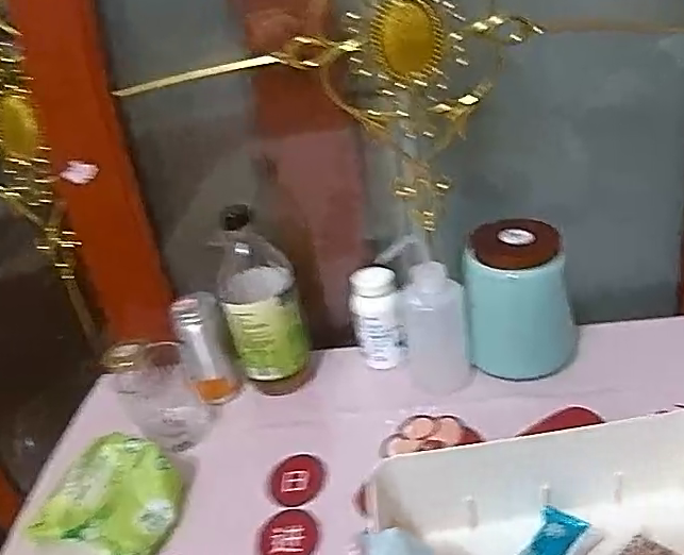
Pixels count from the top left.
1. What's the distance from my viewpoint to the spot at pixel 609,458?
~44.5 cm
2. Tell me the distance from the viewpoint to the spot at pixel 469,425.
~58.4 cm
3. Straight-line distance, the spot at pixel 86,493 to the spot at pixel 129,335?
~27.0 cm
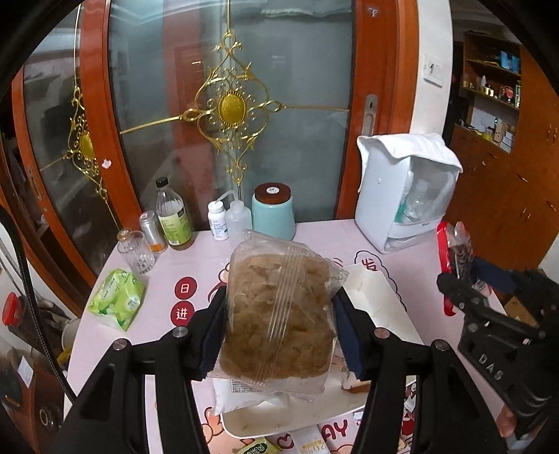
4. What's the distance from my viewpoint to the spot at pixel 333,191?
~62.7 cm
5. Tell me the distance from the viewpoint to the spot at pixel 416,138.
~37.1 cm
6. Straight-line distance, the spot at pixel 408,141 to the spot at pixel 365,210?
~22.0 cm
